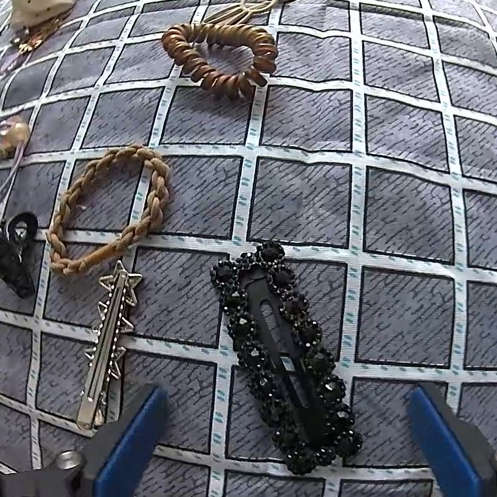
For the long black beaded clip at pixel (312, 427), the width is 0.028 m.
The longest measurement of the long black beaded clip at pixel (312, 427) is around 0.080 m.
